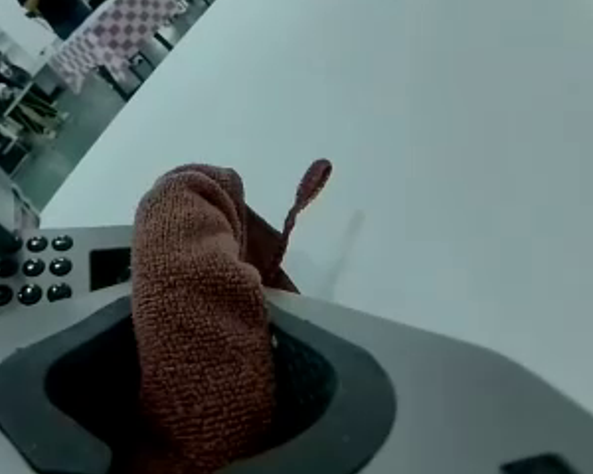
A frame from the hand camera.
Question: From this vantage point, how far off is the reddish-brown cloth at (194, 277) in cm?
Answer: 7.6 cm

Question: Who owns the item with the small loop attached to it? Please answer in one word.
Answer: Unknown

Question: Can you estimate how far pixel (283, 111) is from the reddish-brown cloth at (194, 277) in cm?
Answer: 18.0 cm

Question: From where this photo was taken, how far away is pixel (84, 287) in cm?
Answer: 10.3 cm

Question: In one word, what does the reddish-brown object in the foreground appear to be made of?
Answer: Fabric

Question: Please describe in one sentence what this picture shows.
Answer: A reddish-brown cloth with a hanging loop is seen at a gripper in front of a plain pale surface, with part of a room visible in the upper left corner.

